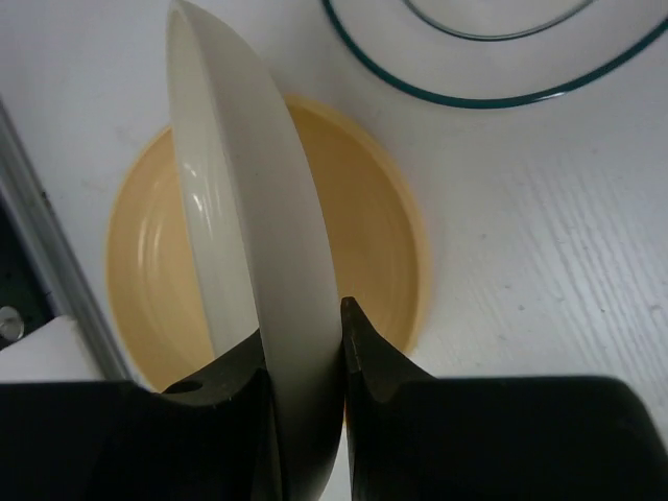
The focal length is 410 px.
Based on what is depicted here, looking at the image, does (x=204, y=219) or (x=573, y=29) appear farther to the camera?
(x=204, y=219)

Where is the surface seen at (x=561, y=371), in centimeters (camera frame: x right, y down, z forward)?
(11.9, 6.2, 21.7)

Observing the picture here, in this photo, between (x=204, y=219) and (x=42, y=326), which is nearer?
(x=204, y=219)

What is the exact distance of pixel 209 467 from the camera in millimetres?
50

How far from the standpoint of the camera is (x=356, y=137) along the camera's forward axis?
0.207 metres

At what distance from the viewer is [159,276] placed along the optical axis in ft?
0.913

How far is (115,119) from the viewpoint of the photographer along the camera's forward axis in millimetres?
283

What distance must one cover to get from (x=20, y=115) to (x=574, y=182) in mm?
379

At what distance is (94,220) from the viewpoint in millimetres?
302

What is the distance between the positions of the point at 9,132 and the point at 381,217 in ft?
0.992

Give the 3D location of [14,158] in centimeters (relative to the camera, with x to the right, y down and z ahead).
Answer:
(-25.1, -7.4, 31.7)

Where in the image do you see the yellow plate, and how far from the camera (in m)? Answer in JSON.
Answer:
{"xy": [377, 219], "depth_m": 0.221}

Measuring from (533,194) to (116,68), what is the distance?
0.276 meters

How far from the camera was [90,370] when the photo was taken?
325 mm

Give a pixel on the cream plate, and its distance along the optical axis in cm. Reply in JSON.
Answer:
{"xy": [255, 251], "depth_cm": 8.0}

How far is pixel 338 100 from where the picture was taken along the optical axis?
0.232 m

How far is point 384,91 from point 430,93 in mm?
25

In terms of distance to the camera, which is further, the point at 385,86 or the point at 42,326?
the point at 42,326

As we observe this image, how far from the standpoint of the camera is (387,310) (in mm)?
225
